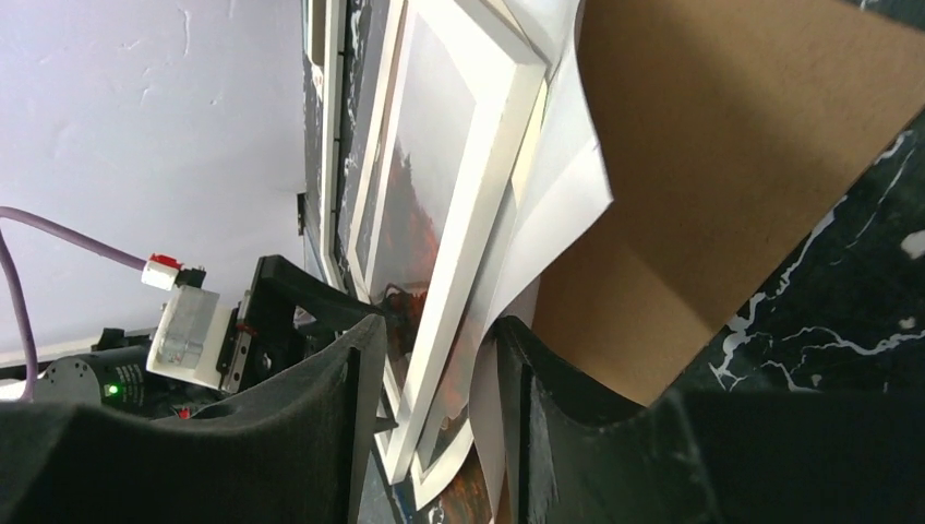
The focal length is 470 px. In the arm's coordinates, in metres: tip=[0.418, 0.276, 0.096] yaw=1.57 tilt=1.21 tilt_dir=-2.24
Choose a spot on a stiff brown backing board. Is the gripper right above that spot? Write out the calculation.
Stiff brown backing board: at (756, 95)
Spot straight below the gripper: (618, 290)
Error right in the image ≈ 0.045 m
Error up in the image ≈ 0.067 m
Image right, in the arm's axes = (cos(yaw), sin(yaw)) = (cos(1.57), sin(1.57)) = (0.001, 1.000)
Image up, in the arm's axes = (-sin(yaw), cos(yaw)) = (-1.000, 0.001)
Move = error right * image right + error up * image up = 0.045 * (0.001, 1.000) + 0.067 * (-1.000, 0.001) = (-0.067, 0.045) m
New position = tip + move = (0.418, 0.276) + (-0.067, 0.045) = (0.351, 0.321) m
Length of the move = sqrt((-0.067)^2 + 0.045^2) = 0.081 m
Lined up (within 0.02 m)? 0.081 >= 0.02, so no
